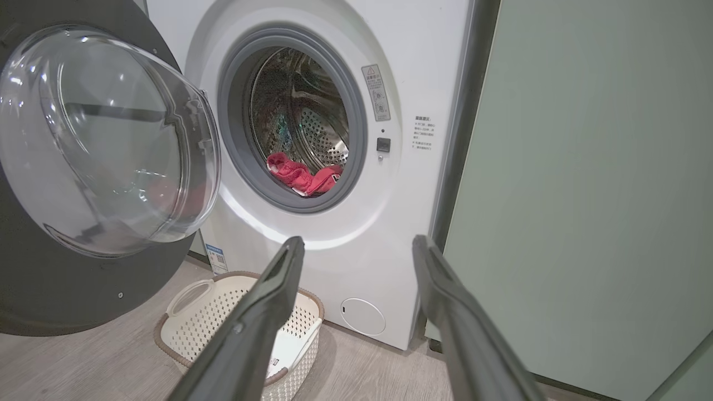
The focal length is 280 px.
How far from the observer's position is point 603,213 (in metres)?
0.38

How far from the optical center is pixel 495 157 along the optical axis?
15.75 inches

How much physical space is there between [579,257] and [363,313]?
1.421 ft

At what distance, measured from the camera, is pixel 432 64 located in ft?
1.20

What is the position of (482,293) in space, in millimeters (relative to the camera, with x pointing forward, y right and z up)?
(508, 234, -130)

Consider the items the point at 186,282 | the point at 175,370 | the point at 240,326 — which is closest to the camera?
the point at 240,326

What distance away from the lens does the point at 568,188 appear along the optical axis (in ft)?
1.25

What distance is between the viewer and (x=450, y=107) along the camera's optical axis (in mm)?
383

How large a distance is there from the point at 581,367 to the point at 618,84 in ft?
1.60

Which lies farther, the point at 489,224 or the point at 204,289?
the point at 204,289

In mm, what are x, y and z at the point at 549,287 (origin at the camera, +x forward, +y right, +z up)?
(452, 325, -106)

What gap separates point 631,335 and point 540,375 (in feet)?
0.61

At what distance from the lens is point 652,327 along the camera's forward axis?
415 mm

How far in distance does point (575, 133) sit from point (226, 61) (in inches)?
23.36

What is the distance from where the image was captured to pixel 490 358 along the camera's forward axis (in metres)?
0.06

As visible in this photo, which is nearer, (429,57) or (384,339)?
(429,57)

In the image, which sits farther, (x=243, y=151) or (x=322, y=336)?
(x=322, y=336)

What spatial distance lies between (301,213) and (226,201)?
20.5 centimetres

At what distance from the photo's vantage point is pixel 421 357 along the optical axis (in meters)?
0.67

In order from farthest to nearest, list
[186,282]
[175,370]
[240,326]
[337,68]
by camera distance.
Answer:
[186,282] > [175,370] > [337,68] > [240,326]

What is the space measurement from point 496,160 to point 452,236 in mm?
147

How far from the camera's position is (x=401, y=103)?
0.41 metres

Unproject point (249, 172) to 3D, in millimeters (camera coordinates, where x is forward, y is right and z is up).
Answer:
(630, -248, 121)
